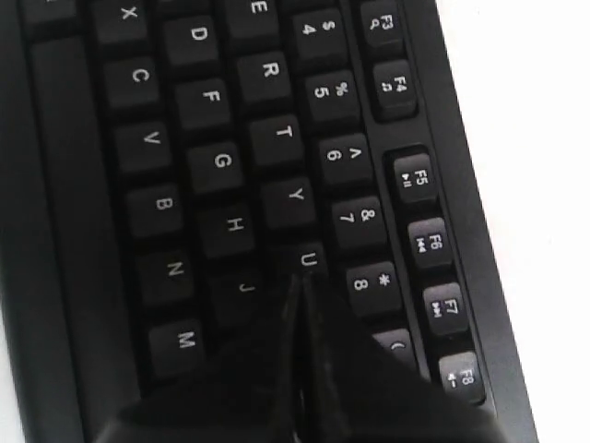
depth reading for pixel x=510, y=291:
157 mm.
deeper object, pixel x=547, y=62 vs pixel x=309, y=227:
Pixel x=547, y=62.
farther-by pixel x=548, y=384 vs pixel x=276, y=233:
24 mm.
